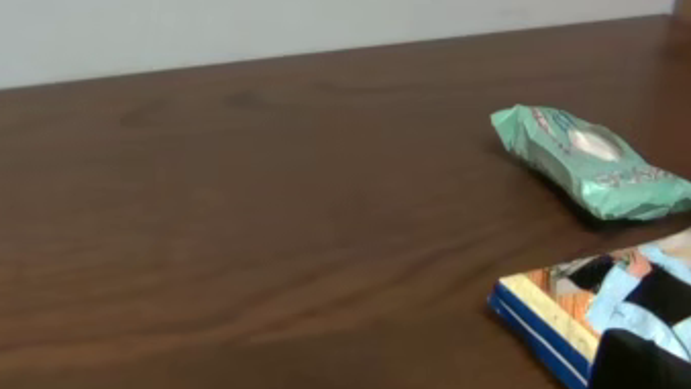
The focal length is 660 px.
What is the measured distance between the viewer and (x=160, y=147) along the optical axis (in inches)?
18.63

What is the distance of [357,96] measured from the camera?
0.544 meters

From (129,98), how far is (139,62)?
0.055m

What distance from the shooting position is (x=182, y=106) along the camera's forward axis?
526mm

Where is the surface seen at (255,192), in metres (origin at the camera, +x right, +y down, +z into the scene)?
(-0.059, -0.001, 0.429)

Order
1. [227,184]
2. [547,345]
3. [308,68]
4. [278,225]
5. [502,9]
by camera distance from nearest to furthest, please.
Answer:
[547,345], [278,225], [227,184], [308,68], [502,9]

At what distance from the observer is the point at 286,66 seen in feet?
1.947

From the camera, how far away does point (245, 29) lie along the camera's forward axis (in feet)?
1.937

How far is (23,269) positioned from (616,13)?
60.9cm

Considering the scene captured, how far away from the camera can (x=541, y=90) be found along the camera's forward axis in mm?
560

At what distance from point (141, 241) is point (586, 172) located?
0.264m

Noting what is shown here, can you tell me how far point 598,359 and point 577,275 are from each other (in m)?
0.216

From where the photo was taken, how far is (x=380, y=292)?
1.175 ft

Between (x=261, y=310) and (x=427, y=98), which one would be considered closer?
(x=261, y=310)

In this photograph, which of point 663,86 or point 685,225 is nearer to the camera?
point 685,225

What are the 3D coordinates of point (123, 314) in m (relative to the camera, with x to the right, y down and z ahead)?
(-0.116, 0.063, 0.335)

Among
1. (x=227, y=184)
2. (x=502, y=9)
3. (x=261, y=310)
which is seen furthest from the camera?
(x=502, y=9)

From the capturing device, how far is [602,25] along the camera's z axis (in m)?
0.683

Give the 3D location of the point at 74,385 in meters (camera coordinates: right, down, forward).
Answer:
(-0.126, 0.089, 0.297)

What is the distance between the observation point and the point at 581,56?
62.1 centimetres

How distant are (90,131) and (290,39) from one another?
21.0 cm

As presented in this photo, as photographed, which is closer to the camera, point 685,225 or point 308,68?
point 685,225

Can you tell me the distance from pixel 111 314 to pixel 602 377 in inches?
11.16
